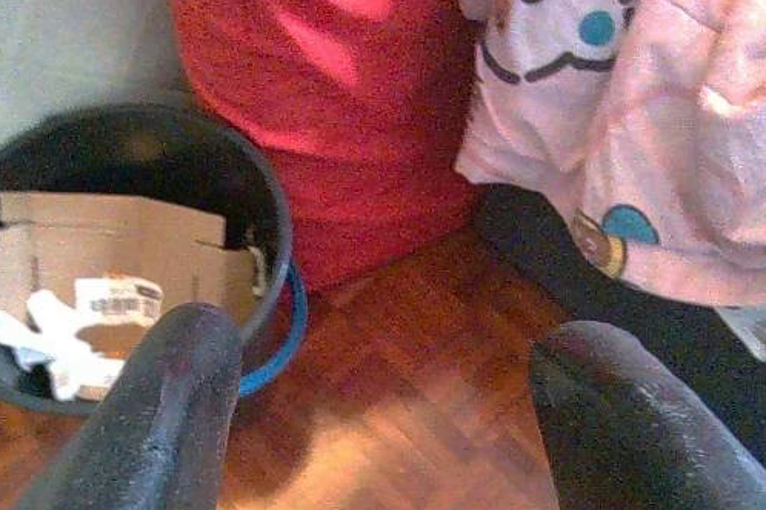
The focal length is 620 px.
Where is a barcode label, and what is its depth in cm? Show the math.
Pixel: (114, 300)
Endpoints: (76, 298), (161, 303)
Apparent span = sqrt((161 - 76)^2 + (303 - 298)^2) = 85 px
Actual span: about 8.1 cm
Depth = focal length * actual span / apparent span = 620 * 8.1 / 85 = 59.1 cm
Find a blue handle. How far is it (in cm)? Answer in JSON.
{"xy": [299, 300], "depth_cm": 59.9}
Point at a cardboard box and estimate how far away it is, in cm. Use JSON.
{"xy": [56, 238], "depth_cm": 59.2}
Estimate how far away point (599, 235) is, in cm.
55.2
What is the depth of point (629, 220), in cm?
52.1
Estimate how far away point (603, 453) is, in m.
0.077
